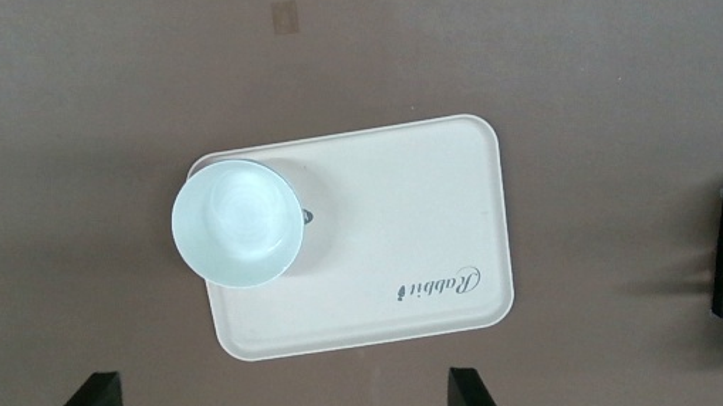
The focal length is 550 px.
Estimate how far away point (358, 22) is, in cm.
51.9
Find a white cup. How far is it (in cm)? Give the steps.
Position in the image: (240, 219)
Opposite edges: (178, 194), (296, 253)
Size in the image = √((296 - 178)² + (253 - 194)²) = 132 px
Real size ≈ 11.8 cm
Depth = focal length × real size / size in the image = 550 × 11.8 / 132 = 49.2 cm
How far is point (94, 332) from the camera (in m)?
0.575
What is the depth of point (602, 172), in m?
0.542
